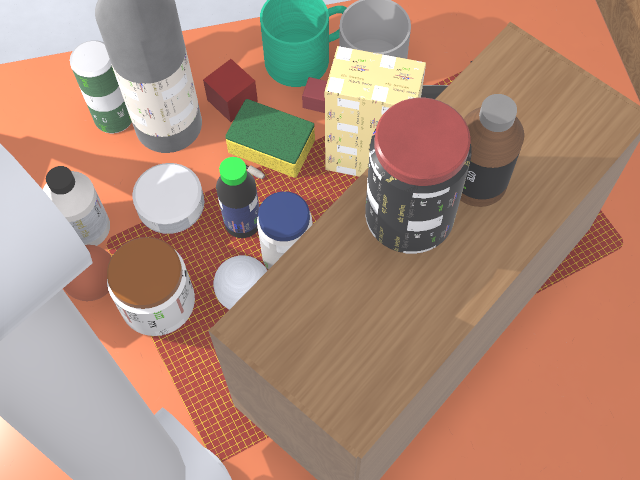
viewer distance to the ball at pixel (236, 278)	1.067m.
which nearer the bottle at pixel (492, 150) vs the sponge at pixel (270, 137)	The bottle.
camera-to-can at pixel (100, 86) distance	1.131m.
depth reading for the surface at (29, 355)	0.555m.
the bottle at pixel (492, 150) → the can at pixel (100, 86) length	0.534m.
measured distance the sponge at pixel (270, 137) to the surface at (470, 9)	0.359m.
